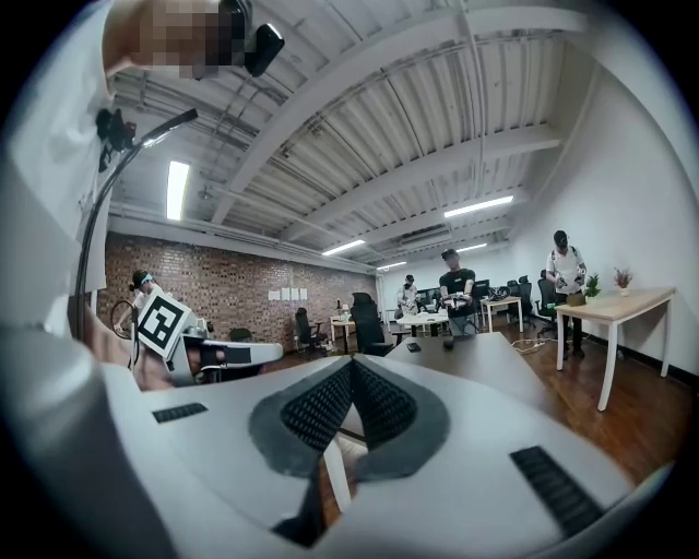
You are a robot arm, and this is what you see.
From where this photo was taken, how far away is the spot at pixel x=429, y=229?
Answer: Around 14.2 ft.
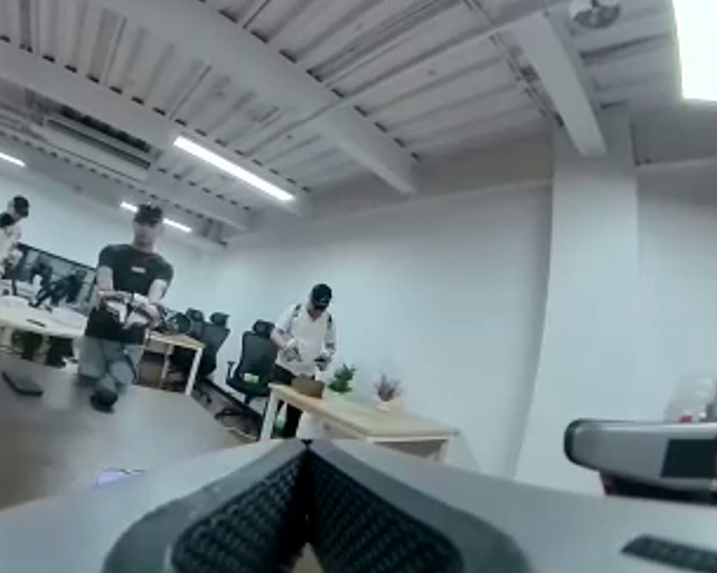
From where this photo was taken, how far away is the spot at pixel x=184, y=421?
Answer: Around 3.5 ft.
